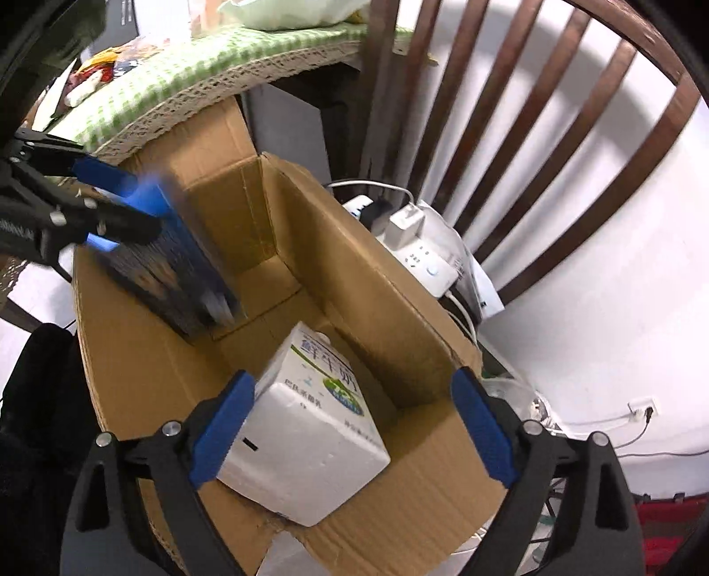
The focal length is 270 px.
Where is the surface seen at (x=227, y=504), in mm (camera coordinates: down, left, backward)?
(109, 66, -102)

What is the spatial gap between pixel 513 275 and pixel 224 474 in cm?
40.9

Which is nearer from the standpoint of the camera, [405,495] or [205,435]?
[205,435]

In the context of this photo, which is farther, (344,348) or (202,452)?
(344,348)

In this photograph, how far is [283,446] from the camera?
10.9 centimetres

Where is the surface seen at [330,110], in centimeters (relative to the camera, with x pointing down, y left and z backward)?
(-35.2, 4.0, -41.8)

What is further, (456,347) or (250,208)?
(250,208)

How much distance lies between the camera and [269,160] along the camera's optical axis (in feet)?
0.818

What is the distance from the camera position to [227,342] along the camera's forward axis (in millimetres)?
329

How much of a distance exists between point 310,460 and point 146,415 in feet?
0.283

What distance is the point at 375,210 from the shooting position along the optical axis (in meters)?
0.380

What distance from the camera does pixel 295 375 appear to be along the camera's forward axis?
13.1 centimetres

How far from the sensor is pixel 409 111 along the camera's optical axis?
29.7cm

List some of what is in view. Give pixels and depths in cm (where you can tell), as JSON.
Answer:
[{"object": "white milk carton", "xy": [310, 426], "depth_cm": 11.0}, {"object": "blue packet", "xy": [177, 262]}]

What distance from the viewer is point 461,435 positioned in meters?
0.146

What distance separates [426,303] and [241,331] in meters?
0.245

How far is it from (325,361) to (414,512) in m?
0.129

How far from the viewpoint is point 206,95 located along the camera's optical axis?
0.594 ft
